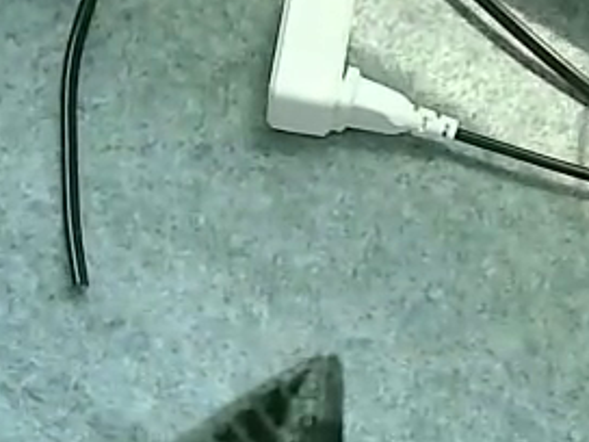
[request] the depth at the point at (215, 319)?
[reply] 29.6 cm
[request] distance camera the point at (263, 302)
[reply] 29.8 cm
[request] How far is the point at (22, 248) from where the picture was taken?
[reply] 30.4 cm
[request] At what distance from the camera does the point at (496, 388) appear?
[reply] 28.8 cm
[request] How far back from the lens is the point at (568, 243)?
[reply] 30.0 cm
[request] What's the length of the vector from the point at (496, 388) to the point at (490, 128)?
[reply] 8.4 cm
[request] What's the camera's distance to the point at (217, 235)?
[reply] 30.4 cm
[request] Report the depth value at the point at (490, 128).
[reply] 31.2 cm
